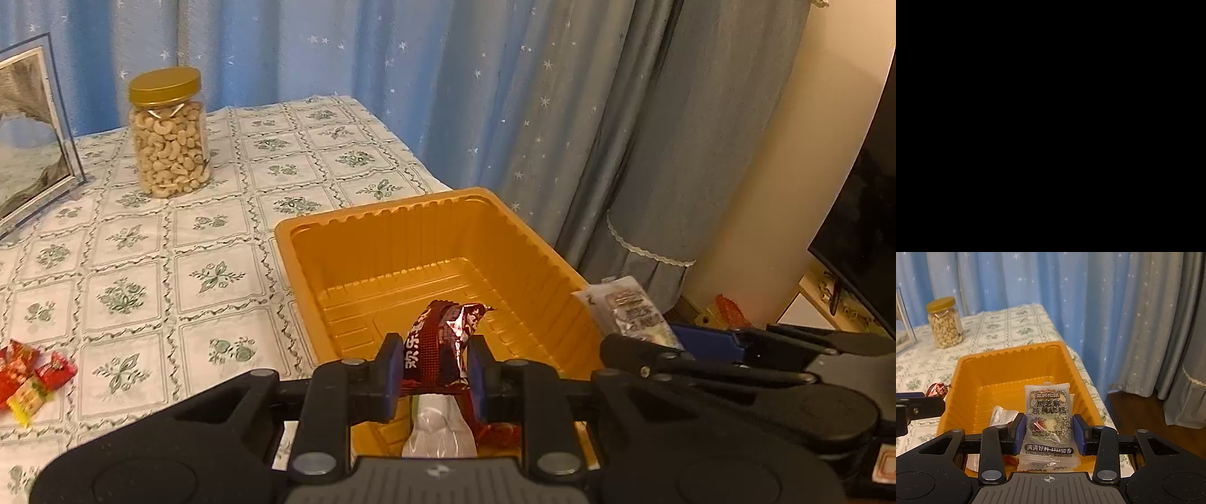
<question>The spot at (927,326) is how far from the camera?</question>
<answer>approximately 704 mm</answer>
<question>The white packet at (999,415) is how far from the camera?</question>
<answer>approximately 296 mm</answer>
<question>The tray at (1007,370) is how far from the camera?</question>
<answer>approximately 388 mm</answer>
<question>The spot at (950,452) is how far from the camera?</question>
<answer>approximately 67 mm</answer>
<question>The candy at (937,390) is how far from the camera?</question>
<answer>approximately 166 mm</answer>
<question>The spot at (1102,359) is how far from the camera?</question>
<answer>approximately 1032 mm</answer>
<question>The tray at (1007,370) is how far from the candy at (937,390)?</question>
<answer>approximately 225 mm</answer>
